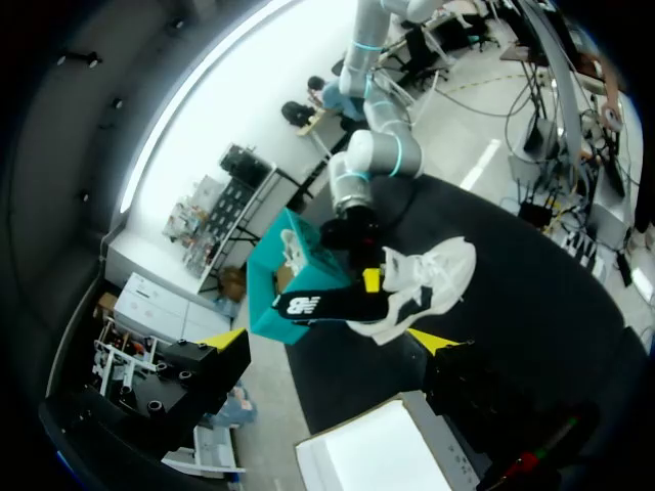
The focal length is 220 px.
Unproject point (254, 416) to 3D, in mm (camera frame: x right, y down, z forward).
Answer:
(-784, 1739, 1681)

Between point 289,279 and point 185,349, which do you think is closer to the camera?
point 185,349

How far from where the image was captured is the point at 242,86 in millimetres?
2191

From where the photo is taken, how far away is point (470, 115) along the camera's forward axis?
145.6 centimetres

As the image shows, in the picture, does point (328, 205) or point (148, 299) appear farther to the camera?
point (148, 299)

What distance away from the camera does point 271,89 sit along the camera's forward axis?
2.357 metres

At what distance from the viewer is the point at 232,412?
1.552 meters

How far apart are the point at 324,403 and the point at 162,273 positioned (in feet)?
11.405

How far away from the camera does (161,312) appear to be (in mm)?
2253

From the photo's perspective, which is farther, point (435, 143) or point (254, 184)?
point (254, 184)

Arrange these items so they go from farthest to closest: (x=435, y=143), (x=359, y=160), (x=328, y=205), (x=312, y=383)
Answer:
(x=435, y=143) → (x=328, y=205) → (x=312, y=383) → (x=359, y=160)

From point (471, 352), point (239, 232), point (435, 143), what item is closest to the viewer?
point (471, 352)

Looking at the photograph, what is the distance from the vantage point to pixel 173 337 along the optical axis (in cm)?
214.7

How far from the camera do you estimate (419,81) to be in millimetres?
2359

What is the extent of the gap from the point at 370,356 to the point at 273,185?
123.28 inches

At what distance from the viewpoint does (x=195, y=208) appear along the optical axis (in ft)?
9.442

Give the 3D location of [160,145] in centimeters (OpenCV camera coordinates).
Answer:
(-251.2, -157.9, 218.8)

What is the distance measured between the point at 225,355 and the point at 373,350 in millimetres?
423

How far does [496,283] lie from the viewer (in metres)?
0.305

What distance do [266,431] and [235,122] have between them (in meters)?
3.770

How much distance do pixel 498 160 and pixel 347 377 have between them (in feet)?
5.444

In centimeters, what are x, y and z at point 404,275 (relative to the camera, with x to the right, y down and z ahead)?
(12.2, 3.9, 33.2)

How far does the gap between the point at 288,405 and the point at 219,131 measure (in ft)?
11.177
